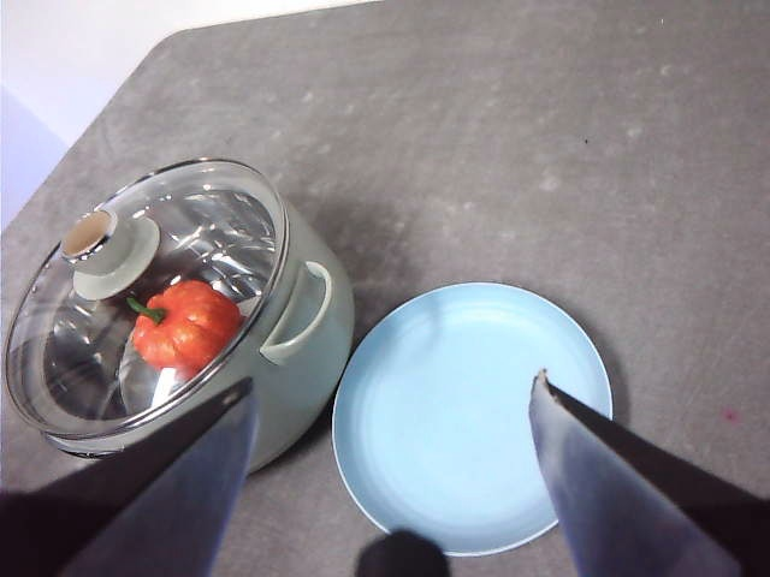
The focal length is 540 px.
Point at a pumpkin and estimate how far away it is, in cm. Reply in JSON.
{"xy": [184, 326], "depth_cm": 40.6}
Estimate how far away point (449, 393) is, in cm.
41.4
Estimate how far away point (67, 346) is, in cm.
42.7
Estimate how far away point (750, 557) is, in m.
0.064
